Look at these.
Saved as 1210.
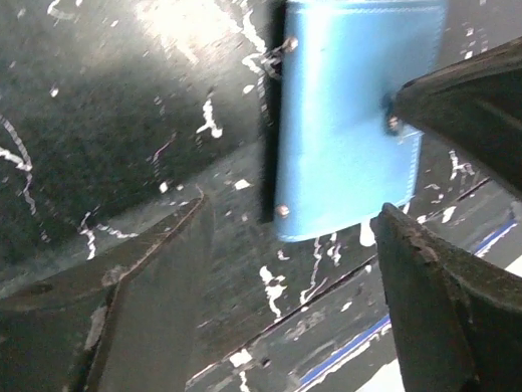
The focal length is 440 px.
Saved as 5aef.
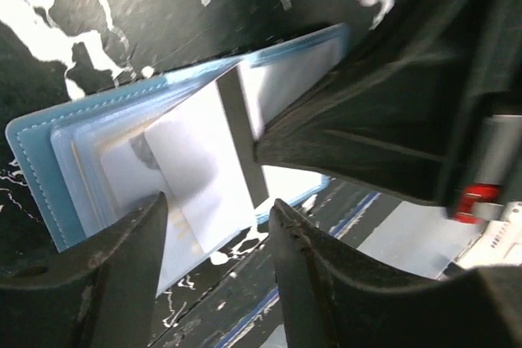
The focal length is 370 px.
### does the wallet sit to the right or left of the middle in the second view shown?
left

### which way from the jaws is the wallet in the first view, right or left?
right

